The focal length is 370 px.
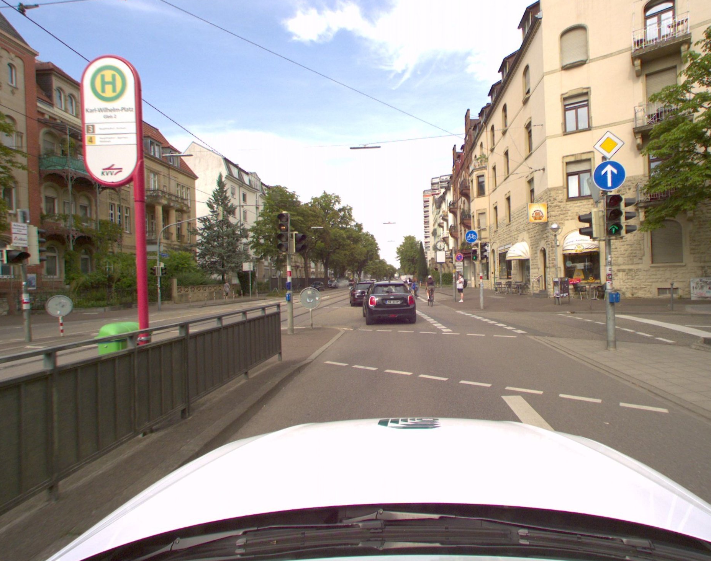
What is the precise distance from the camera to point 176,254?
3488 centimetres

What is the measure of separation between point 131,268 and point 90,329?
52.7 ft

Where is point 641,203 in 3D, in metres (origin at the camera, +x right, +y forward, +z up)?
(13.11, 15.39, 3.48)

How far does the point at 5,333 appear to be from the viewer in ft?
51.5

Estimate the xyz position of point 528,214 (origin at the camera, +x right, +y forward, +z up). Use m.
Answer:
(9.33, 18.81, 3.49)

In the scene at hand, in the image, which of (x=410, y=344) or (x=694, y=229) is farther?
(x=694, y=229)

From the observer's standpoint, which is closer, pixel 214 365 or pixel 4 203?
pixel 214 365

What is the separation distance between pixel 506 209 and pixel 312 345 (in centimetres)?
2318

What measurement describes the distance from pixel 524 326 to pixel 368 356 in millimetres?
5674

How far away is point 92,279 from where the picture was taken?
28.3m

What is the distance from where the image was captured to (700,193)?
39.4ft

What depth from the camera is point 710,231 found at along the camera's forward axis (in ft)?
47.0

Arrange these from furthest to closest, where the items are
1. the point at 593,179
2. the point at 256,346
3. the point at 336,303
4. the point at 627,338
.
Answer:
1. the point at 336,303
2. the point at 627,338
3. the point at 593,179
4. the point at 256,346

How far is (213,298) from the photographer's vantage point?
122 ft

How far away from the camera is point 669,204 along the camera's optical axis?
43.5 feet

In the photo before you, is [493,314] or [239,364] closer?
[239,364]

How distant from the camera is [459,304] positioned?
19517mm

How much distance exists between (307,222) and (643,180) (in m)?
42.3

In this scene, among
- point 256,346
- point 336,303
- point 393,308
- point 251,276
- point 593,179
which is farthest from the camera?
point 251,276

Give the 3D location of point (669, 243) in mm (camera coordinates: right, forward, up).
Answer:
(14624, 15514, 1704)

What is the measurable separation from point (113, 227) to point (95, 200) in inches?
130

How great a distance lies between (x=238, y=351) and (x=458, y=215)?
50242 mm

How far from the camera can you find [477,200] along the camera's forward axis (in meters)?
33.3
